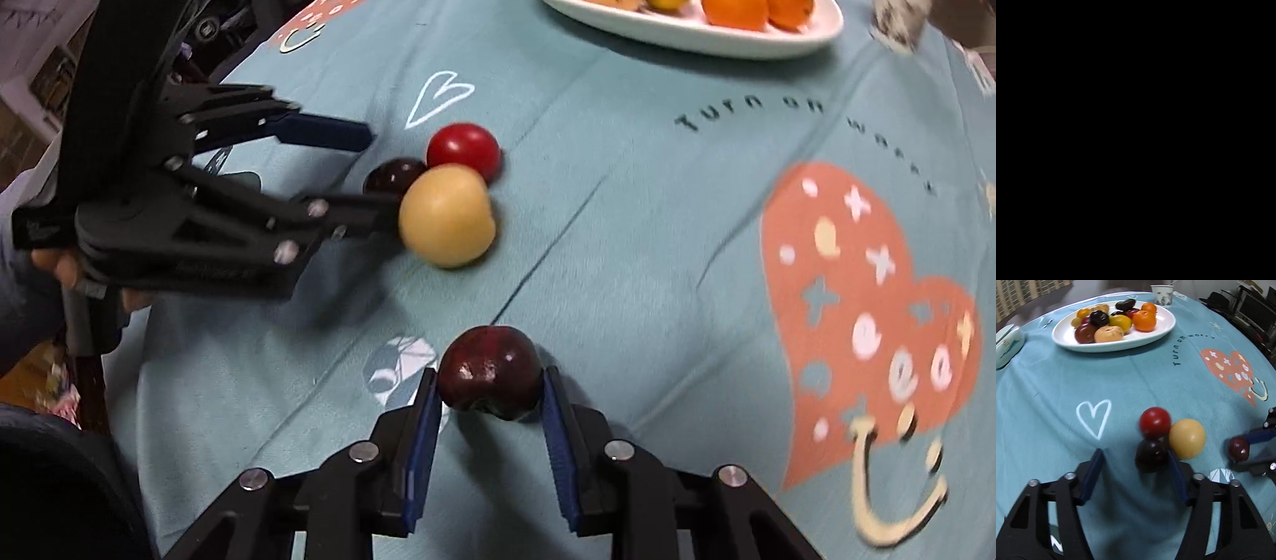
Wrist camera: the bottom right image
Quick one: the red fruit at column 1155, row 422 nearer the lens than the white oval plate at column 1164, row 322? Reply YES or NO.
YES

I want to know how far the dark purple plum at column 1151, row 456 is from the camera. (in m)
0.107 metres

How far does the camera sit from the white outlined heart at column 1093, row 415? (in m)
0.143 metres

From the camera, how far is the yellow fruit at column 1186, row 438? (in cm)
10.7 centimetres

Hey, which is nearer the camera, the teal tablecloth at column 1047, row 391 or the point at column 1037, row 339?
The teal tablecloth at column 1047, row 391

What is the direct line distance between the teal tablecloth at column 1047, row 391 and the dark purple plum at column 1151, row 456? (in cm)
16.1 centimetres

